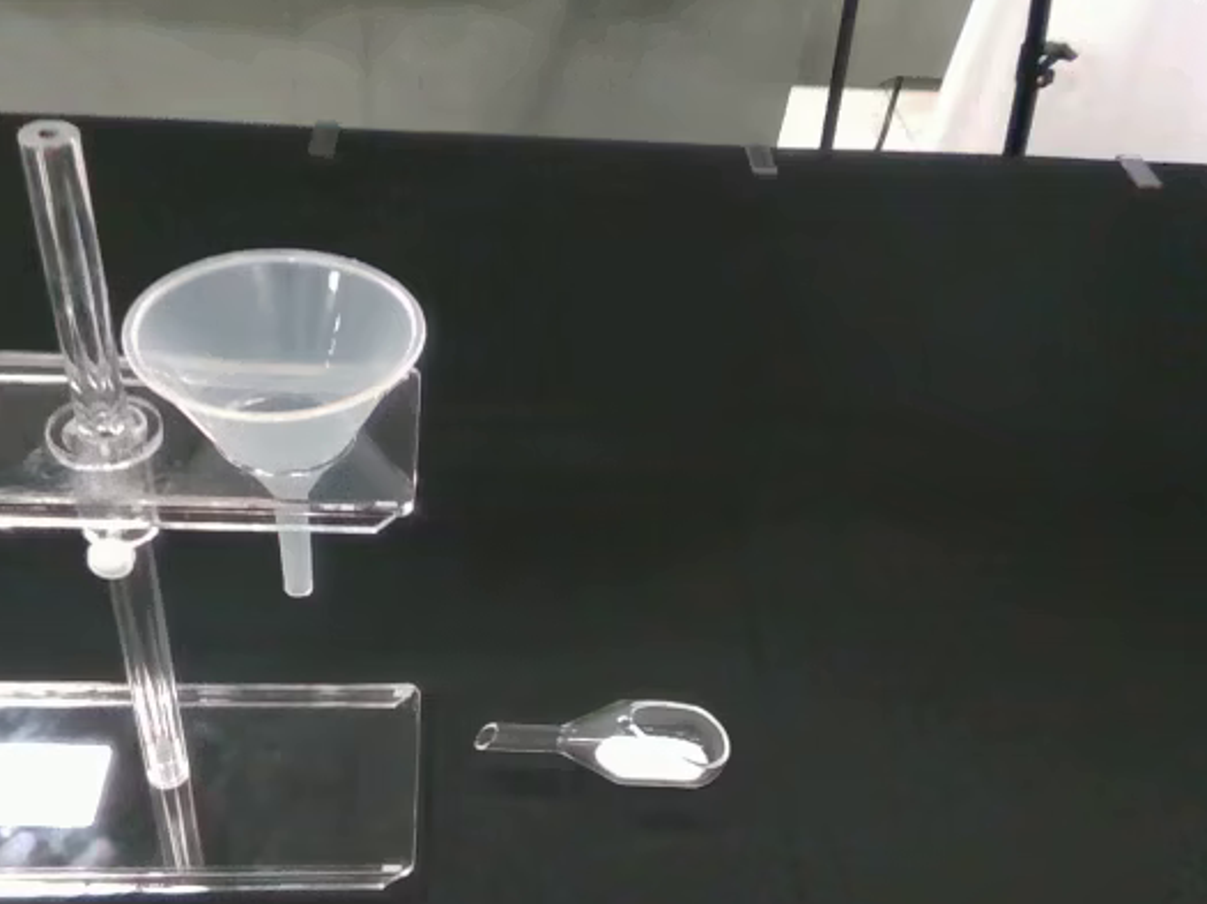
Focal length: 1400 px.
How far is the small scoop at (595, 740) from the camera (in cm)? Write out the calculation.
True size ≈ 10.7 cm
Opposite edges: (477, 736), (729, 746)
Apparent size = √((729 - 477)² + (746 - 736)²) = 252 px
Distance = focal length × true size / apparent size = 1400 × 10.7 / 252 = 59.4 cm
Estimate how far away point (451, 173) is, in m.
0.97
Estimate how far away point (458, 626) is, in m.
0.65
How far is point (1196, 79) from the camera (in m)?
1.23
